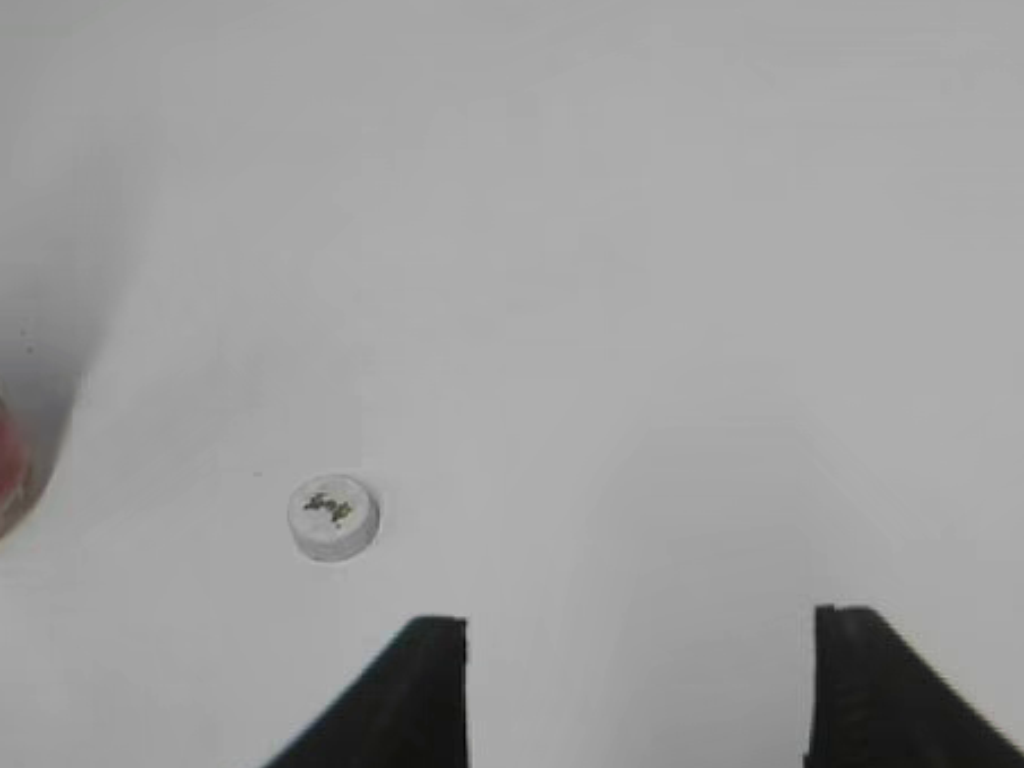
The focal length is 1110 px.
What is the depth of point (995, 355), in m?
0.453
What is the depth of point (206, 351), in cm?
44.3
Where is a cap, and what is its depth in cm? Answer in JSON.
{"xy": [333, 513], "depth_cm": 38.5}
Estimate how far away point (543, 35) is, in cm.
57.1
